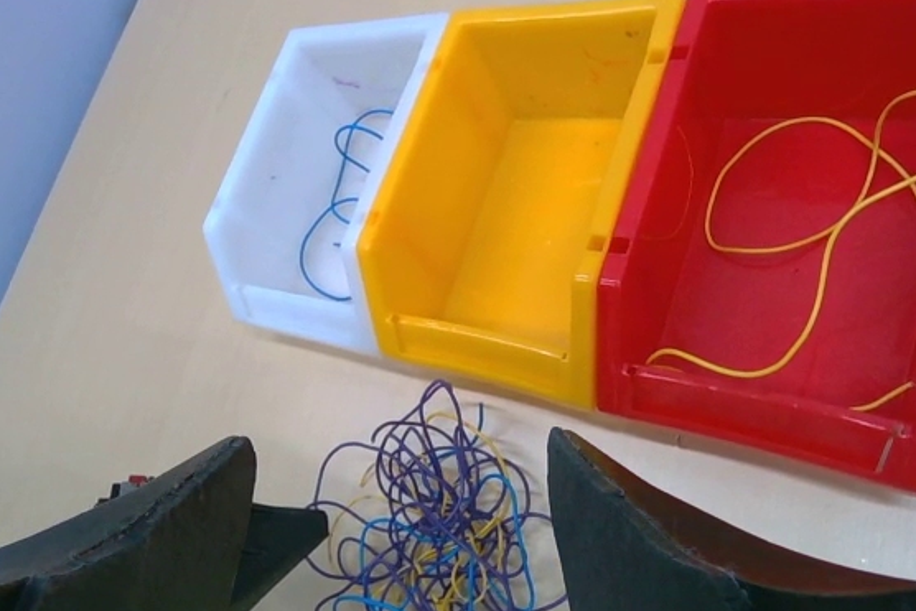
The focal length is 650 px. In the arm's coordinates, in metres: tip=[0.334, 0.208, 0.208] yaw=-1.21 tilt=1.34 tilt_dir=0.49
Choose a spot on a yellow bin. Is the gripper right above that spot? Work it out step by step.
Yellow bin: at (486, 236)
Spot straight below the gripper: (604, 556)
Gap right in the picture ≈ -0.042 m
Gap up in the picture ≈ 0.180 m
Picture right, in the arm's axes = (cos(yaw), sin(yaw)) = (cos(-1.21), sin(-1.21)) = (0.353, -0.936)
Picture up, in the arm's axes = (-sin(yaw), cos(yaw)) = (0.936, 0.353)
Move = gap right * picture right + gap up * picture up = -0.042 * (0.353, -0.936) + 0.180 * (0.936, 0.353) = (0.154, 0.103) m
Goal = tip + move = (0.334, 0.208) + (0.154, 0.103) = (0.488, 0.311) m
Distance to move = sqrt(0.154^2 + 0.103^2) = 0.185 m
Lined up (within 0.02 m)? 0.185 >= 0.02, so no
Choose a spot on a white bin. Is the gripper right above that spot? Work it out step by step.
White bin: at (343, 71)
Spot straight below the gripper: (604, 556)
Gap right in the picture ≈ -0.108 m
Gap up in the picture ≈ 0.292 m
Picture right, in the arm's axes = (cos(yaw), sin(yaw)) = (cos(-1.21), sin(-1.21)) = (0.353, -0.936)
Picture up, in the arm's axes = (-sin(yaw), cos(yaw)) = (0.936, 0.353)
Move = gap right * picture right + gap up * picture up = -0.108 * (0.353, -0.936) + 0.292 * (0.936, 0.353) = (0.235, 0.204) m
Goal = tip + move = (0.334, 0.208) + (0.235, 0.204) = (0.569, 0.412) m
Distance to move = sqrt(0.235^2 + 0.204^2) = 0.311 m
Lined up (within 0.02 m)? 0.311 >= 0.02, so no
